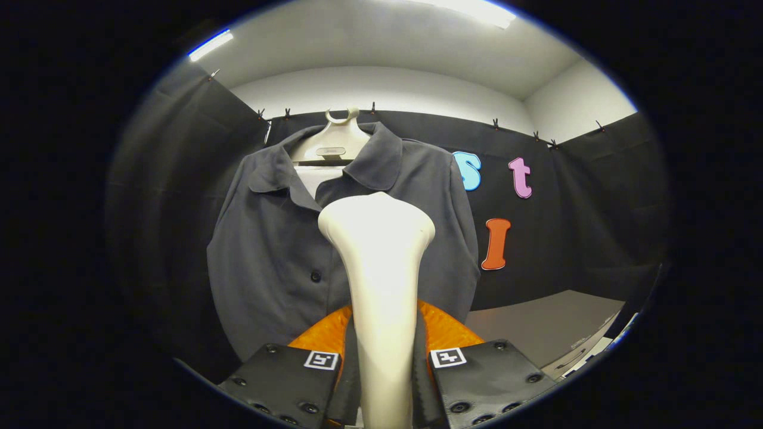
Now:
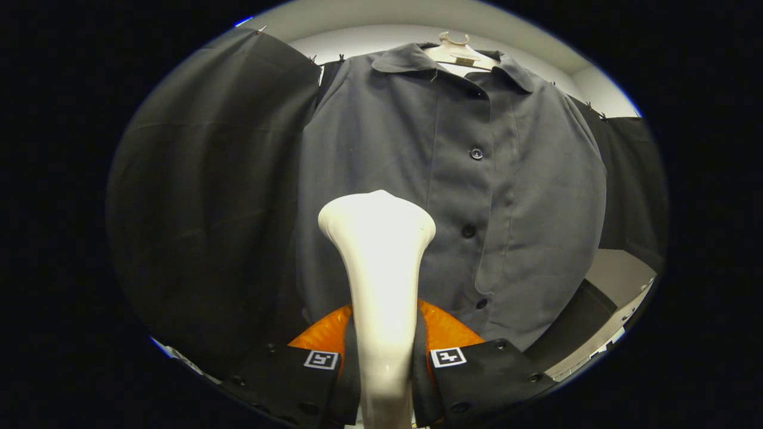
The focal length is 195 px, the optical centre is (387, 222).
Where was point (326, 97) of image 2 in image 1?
[219, 218]
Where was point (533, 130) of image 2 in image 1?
hidden
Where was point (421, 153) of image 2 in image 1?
[277, 275]
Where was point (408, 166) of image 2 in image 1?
[270, 285]
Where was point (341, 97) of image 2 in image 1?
[229, 218]
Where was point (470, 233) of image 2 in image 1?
hidden
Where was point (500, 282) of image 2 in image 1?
hidden
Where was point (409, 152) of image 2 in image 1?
[270, 274]
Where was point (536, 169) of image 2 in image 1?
hidden
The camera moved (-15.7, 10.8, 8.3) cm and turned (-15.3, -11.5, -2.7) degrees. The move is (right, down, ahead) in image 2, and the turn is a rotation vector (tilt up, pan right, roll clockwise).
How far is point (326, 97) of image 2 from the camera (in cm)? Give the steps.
Same point in image 1: (219, 218)
Lens distortion: too large to triangulate
Depth ≈ 21.1 cm
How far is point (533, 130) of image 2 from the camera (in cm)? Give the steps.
Same point in image 1: hidden, so can't triangulate
Depth ≈ 18.2 cm
